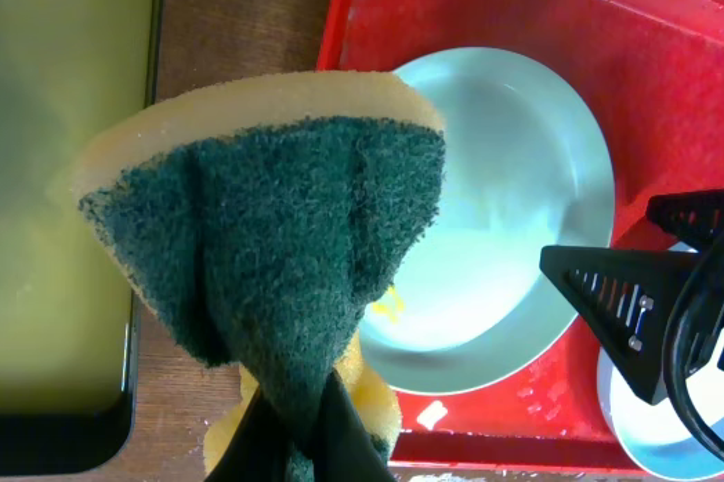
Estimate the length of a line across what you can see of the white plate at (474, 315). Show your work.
True size ≈ 19.2 cm
Edge pixels: (470, 390), (517, 54)
Apparent size = sqrt((517 - 470)^2 + (390 - 54)^2) = 339 px
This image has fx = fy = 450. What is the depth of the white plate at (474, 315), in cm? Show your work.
Depth = focal length * true size / apparent size = 450 * 19.2 / 339 = 25.5 cm
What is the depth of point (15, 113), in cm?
19.6
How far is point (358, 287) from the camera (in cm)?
7.6
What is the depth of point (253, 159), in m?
0.063
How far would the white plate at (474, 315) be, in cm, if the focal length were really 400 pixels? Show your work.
Depth = focal length * true size / apparent size = 400 * 19.2 / 339 = 22.7 cm
